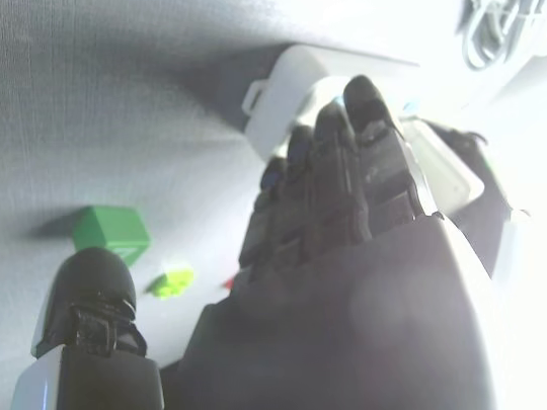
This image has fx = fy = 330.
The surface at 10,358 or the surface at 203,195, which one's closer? the surface at 203,195
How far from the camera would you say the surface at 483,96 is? 39.1 cm
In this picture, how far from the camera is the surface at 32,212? 16.9 cm
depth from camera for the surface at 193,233 27.1 cm
